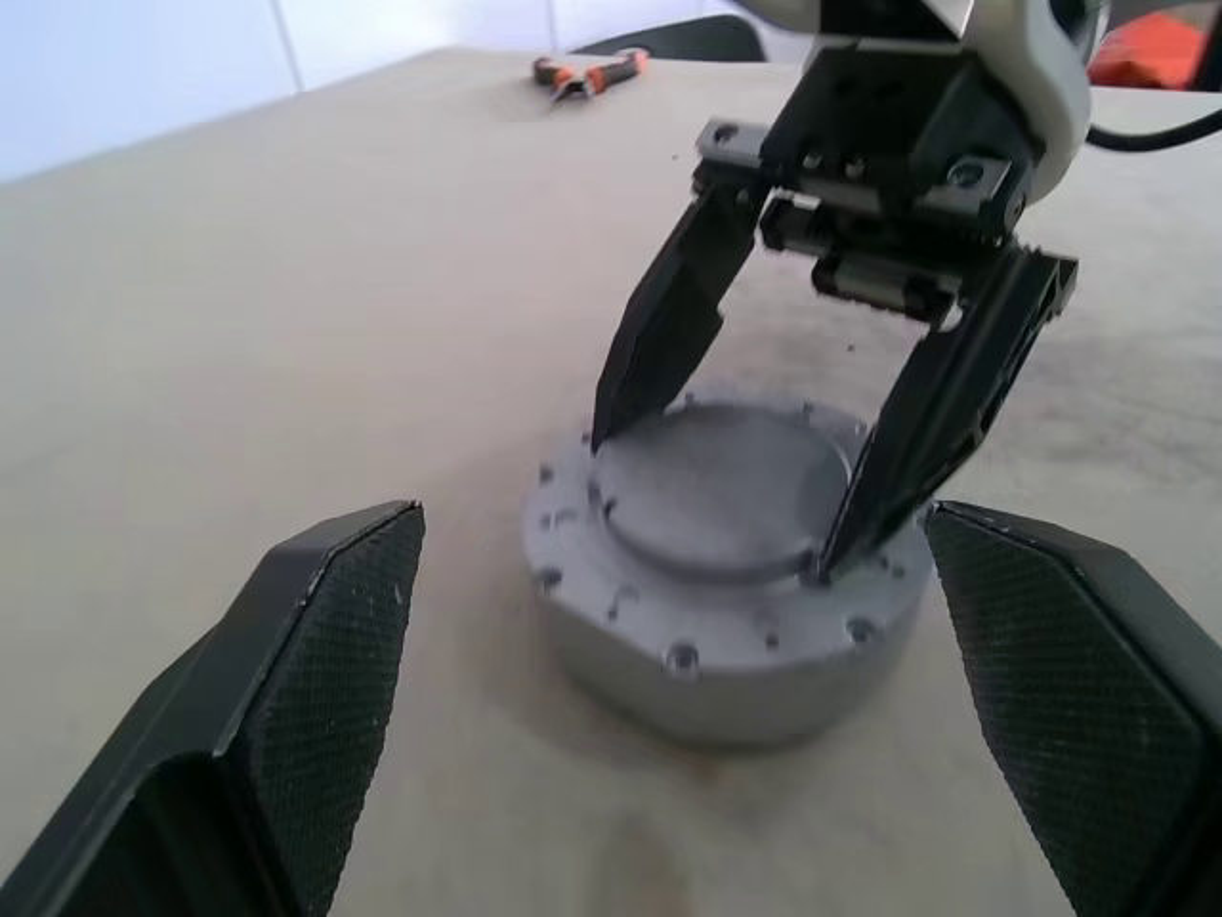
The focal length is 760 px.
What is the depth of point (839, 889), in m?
0.132
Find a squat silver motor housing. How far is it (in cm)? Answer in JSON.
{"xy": [673, 543], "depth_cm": 15.6}
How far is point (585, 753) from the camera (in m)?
0.157
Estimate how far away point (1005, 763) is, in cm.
8.4
